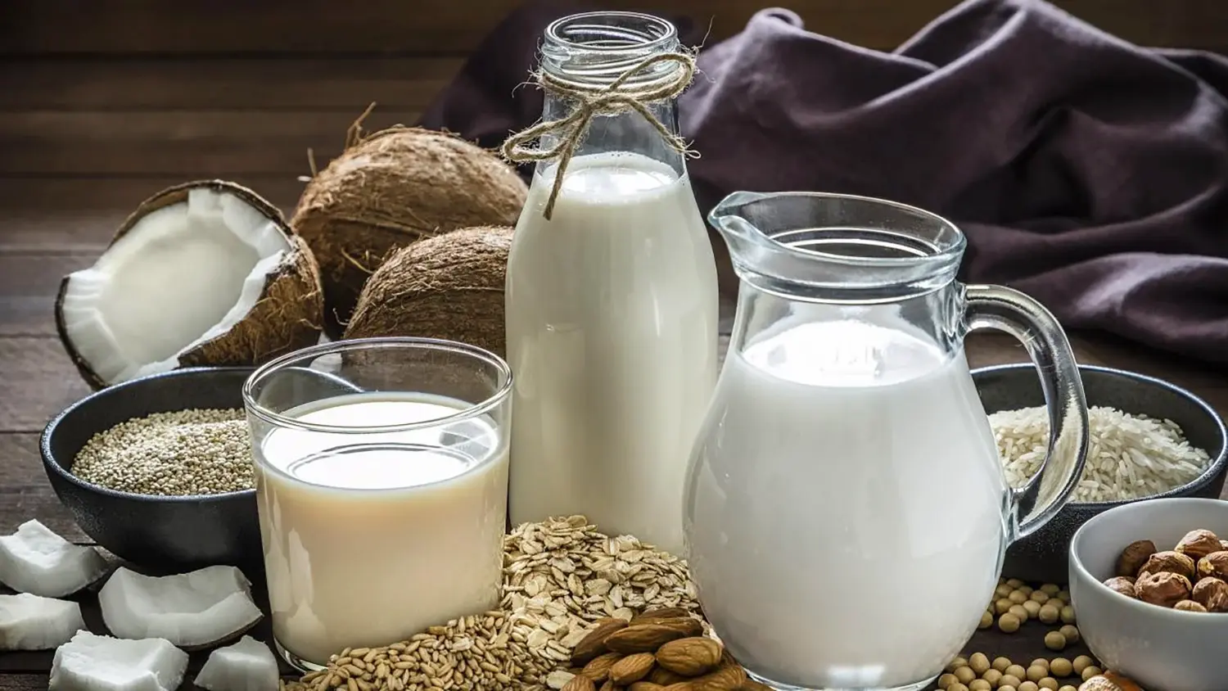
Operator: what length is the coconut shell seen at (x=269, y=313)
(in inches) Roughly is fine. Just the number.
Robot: 5
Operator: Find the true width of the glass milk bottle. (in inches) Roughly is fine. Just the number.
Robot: 3
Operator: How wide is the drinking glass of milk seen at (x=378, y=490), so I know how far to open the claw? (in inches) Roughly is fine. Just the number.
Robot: 4
